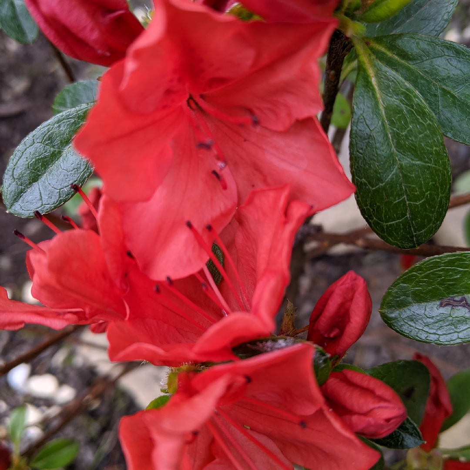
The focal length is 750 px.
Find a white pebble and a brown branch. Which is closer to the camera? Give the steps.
White pebble: at (42, 386), depth ≈ 30.3 cm
Brown branch: at (381, 244), depth ≈ 19.1 cm
Compare the depths: 19.1 < 30.3
Answer: brown branch
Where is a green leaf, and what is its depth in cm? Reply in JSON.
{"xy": [396, 156], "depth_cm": 13.4}
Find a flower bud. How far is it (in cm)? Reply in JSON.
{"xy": [364, 404], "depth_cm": 12.4}
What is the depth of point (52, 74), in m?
0.359
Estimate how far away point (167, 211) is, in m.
0.130
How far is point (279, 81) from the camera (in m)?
0.122
